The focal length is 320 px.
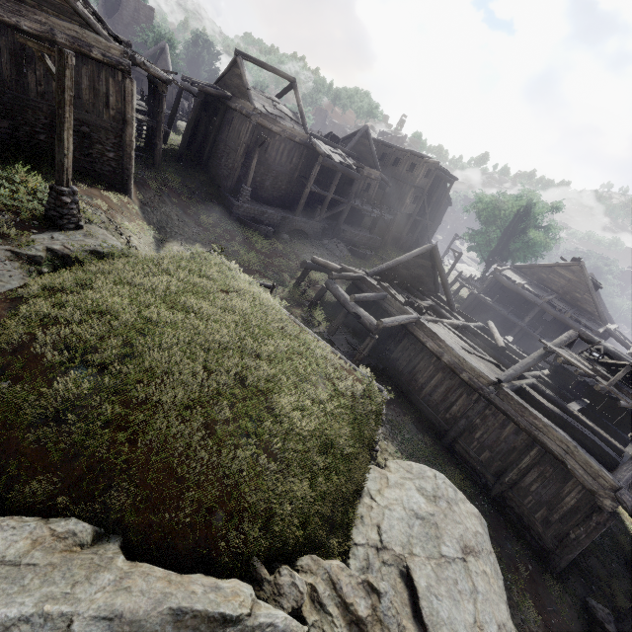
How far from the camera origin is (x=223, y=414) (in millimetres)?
6340

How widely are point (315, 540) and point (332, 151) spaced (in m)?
25.6

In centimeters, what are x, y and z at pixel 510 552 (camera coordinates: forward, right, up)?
(1079, 663, -807)

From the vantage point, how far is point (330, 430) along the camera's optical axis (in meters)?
7.39

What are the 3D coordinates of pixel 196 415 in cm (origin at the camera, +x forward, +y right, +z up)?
(603, -229, -189)

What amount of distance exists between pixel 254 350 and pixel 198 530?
12.9ft

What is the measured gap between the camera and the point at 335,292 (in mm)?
17062

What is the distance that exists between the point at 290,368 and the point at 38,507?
16.9 feet

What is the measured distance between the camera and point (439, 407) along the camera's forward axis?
14.5 metres

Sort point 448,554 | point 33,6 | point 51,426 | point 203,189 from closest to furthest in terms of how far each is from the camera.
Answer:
1. point 51,426
2. point 448,554
3. point 33,6
4. point 203,189

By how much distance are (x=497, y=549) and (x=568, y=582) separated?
2.90m

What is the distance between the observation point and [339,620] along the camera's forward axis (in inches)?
209

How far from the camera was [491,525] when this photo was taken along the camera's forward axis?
11.4 meters

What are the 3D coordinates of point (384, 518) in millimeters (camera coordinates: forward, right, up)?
(8656, 1880, -5559)

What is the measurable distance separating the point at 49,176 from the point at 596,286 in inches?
1452

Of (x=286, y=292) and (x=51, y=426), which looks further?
(x=286, y=292)

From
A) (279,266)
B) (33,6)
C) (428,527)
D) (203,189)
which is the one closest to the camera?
(428,527)

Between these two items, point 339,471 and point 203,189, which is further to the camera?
point 203,189

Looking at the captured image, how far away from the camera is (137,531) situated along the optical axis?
4883mm

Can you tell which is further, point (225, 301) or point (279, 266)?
point (279, 266)

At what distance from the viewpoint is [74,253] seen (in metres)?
9.53

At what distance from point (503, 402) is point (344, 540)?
8.57 m

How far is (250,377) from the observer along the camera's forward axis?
721 centimetres
